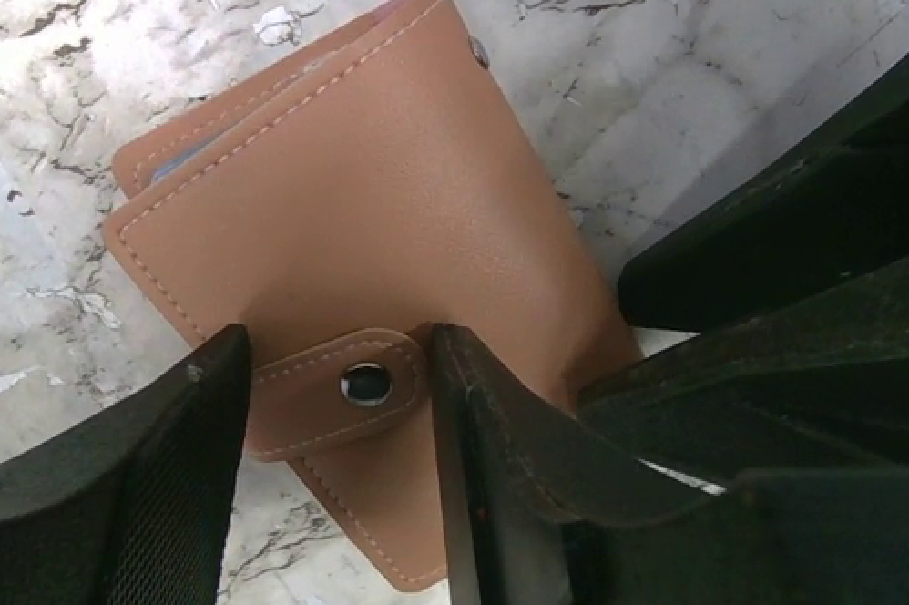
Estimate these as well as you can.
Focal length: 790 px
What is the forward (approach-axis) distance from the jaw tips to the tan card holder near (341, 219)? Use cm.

approx. 1.5 centimetres

